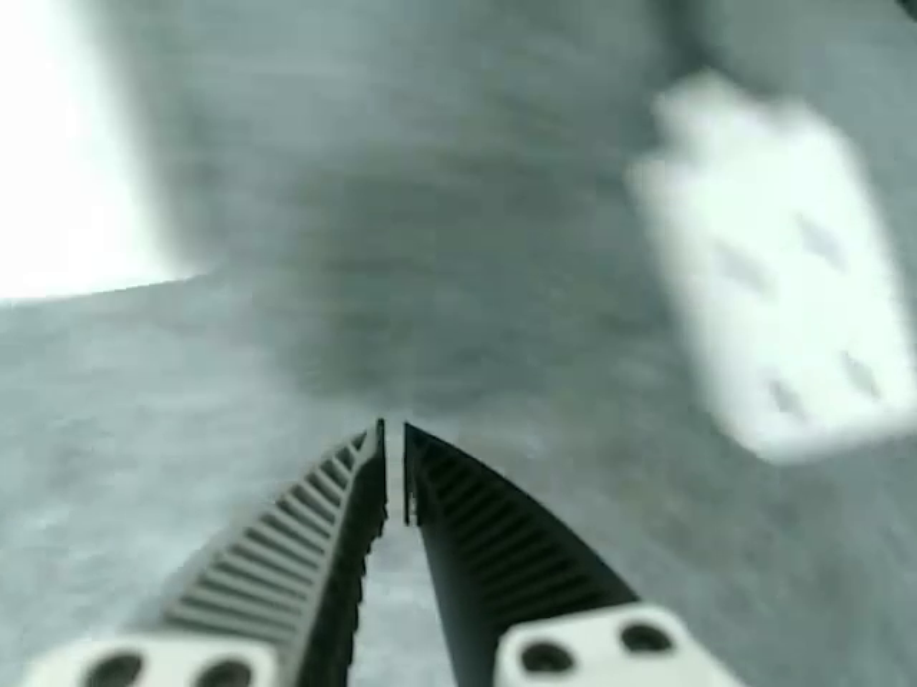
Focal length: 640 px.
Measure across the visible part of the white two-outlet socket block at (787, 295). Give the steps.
Real span ≈ 7.7 cm
Edge pixels: (711, 73), (839, 448)
Span in the image = √((839 - 711)² + (448 - 73)²) = 396 px
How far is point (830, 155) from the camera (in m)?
0.117
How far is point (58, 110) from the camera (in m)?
0.098
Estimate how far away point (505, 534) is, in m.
0.095
